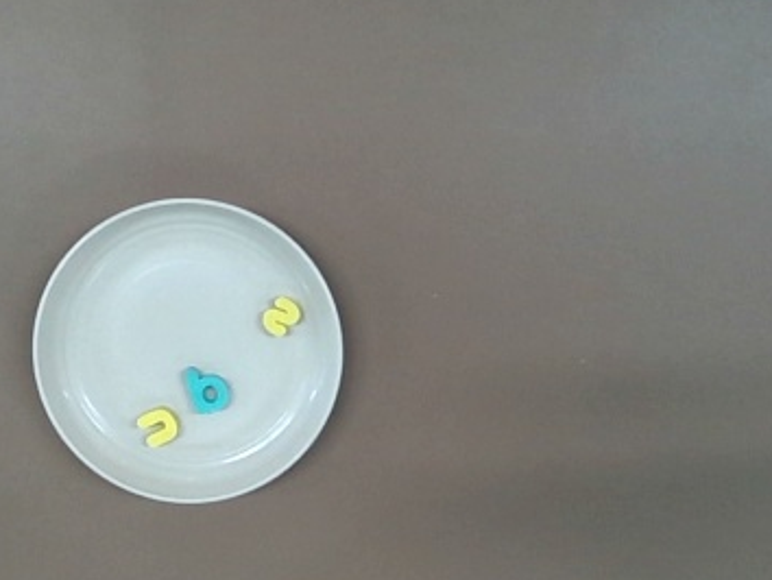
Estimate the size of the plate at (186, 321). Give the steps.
True size ≈ 19.7 cm
Edge pixels: (33, 351), (341, 351)
Apparent size = 341 − 33 = 308 px
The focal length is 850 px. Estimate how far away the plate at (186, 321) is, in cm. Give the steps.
Depth = focal length × true size / apparent size = 850 × 19.7 / 308 = 54.4 cm
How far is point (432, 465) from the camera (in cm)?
57.1
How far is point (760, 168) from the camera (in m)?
0.537
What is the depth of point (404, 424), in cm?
56.7
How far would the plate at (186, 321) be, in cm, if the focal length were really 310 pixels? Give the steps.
Depth = focal length × true size / apparent size = 310 × 19.7 / 308 = 19.8 cm
